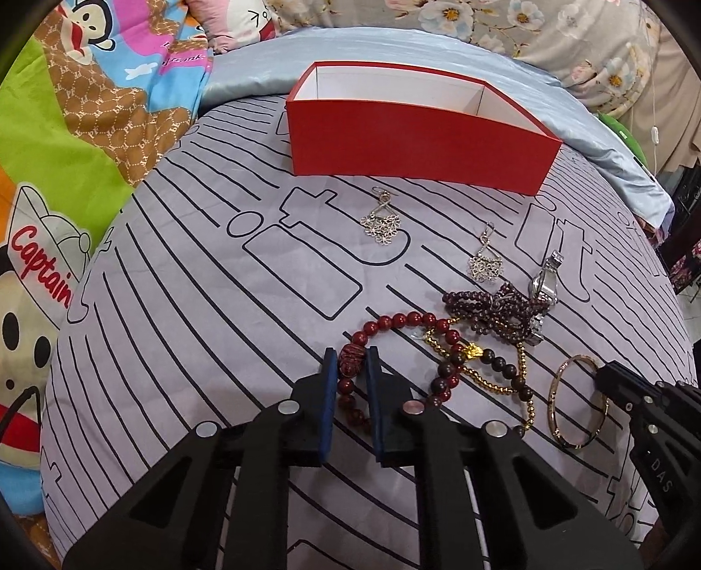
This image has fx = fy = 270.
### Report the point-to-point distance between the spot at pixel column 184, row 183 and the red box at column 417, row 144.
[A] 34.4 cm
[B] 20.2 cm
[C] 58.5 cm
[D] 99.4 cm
B

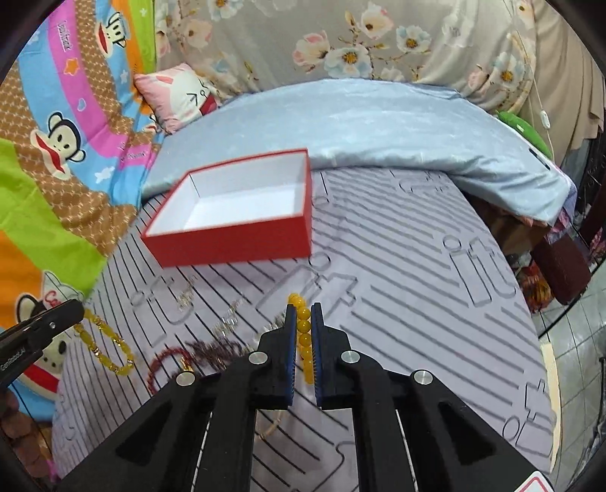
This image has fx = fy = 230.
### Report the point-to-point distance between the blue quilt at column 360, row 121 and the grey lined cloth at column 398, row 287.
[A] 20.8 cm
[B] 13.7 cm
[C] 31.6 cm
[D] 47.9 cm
D

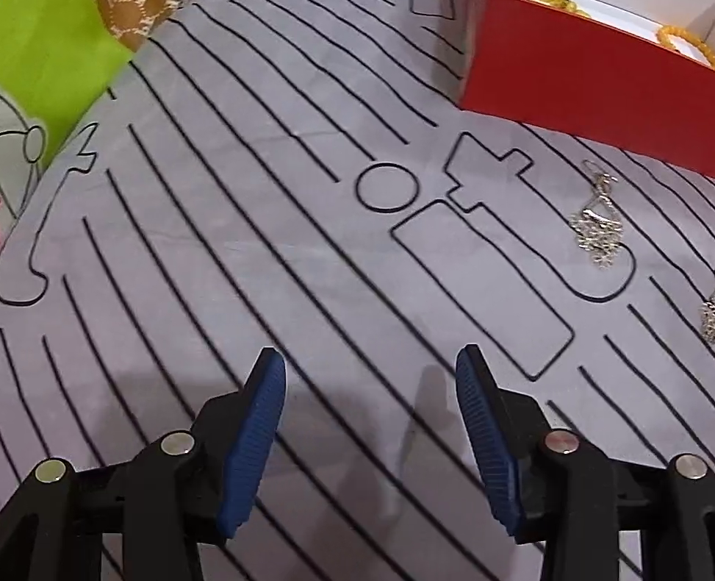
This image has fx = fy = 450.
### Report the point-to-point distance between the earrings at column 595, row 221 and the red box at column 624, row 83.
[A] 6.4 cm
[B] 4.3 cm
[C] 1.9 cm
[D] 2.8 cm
A

